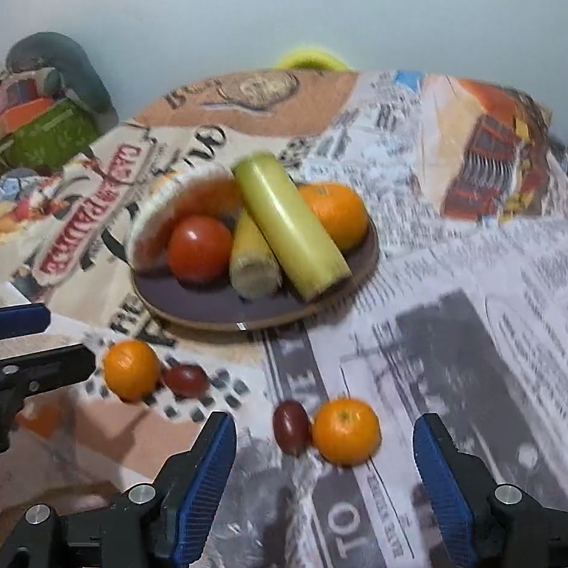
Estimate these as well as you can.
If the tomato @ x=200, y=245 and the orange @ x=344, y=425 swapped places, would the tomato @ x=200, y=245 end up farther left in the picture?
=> no
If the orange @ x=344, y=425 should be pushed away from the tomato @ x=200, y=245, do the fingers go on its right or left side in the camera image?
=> left
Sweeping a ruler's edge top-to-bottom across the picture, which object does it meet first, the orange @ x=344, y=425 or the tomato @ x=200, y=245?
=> the tomato
